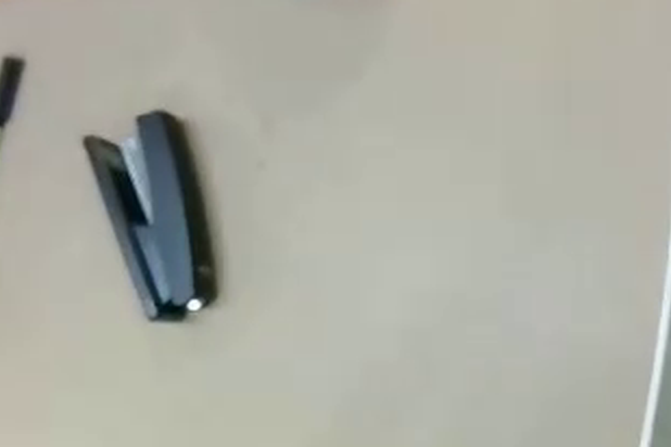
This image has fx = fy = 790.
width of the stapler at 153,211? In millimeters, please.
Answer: 53
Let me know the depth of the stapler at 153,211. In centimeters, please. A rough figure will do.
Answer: 43
